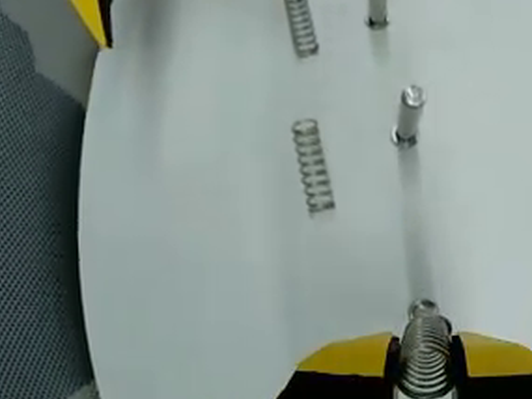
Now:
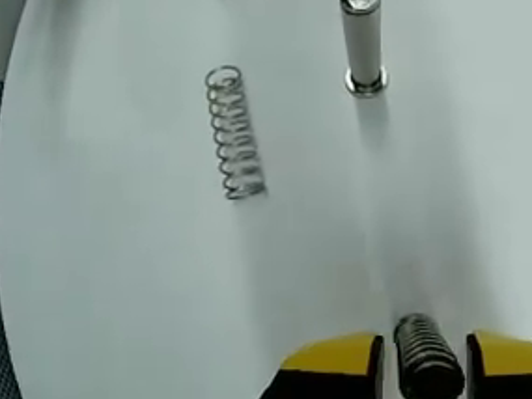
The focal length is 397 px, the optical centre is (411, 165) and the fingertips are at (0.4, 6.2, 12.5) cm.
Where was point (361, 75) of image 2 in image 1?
[402, 131]
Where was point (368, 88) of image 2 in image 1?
[406, 142]
